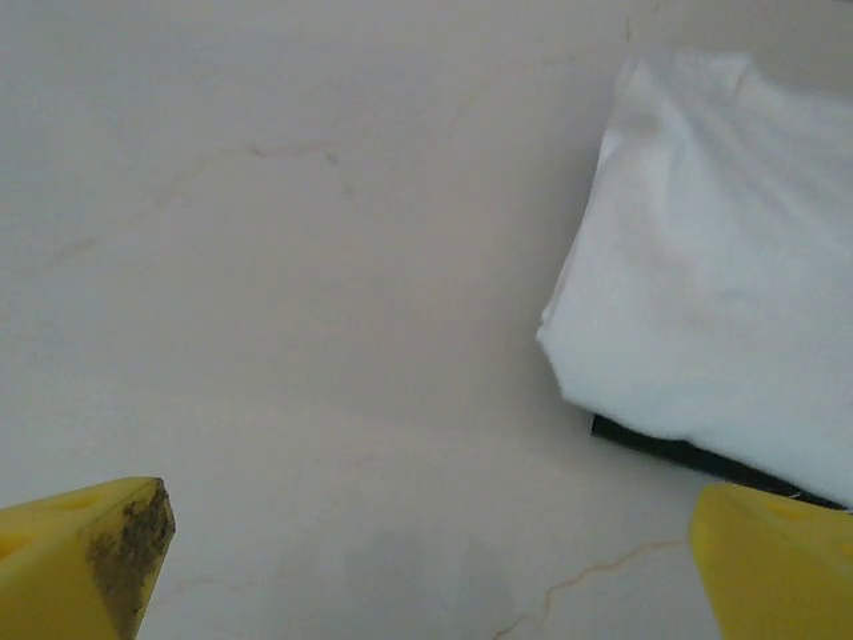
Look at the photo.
Operator: How far is the white t-shirt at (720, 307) from the end of the gripper fingers in meters?
Robot: About 0.136 m
